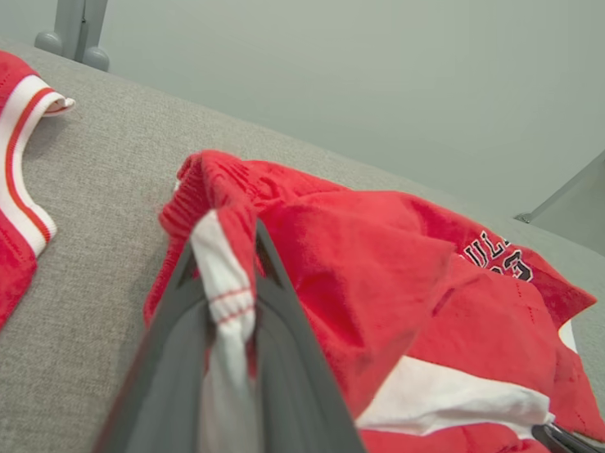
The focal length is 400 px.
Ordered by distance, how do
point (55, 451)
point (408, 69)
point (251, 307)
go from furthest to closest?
1. point (408, 69)
2. point (55, 451)
3. point (251, 307)

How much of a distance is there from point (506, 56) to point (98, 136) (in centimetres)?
67.6

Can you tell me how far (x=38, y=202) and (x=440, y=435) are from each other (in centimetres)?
20.2

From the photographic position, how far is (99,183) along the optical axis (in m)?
0.188

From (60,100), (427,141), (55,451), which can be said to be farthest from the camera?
(427,141)

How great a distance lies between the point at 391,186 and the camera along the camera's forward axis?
0.384m

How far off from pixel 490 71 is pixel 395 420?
26.63 inches

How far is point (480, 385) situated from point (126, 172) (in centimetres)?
19.8

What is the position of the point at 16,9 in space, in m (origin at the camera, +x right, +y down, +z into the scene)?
(-0.381, -0.297, 0.460)

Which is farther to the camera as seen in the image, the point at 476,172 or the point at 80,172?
the point at 476,172

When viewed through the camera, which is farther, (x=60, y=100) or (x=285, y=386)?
(x=60, y=100)

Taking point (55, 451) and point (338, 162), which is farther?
point (338, 162)

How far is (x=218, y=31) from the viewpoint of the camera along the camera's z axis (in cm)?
56.1

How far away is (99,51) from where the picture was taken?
1.761 feet

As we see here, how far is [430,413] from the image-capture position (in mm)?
177

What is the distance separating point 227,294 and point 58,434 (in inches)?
3.50

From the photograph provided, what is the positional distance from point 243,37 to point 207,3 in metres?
0.071

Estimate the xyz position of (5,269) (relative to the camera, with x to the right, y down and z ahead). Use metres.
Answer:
(-0.105, 0.016, 0.125)

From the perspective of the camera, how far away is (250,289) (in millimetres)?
75

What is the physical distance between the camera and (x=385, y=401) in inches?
6.63

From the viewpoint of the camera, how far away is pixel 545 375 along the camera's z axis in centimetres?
22.2

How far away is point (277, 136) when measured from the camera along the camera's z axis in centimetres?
35.2

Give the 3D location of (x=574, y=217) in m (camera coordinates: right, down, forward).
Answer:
(1.478, -0.052, 2.530)
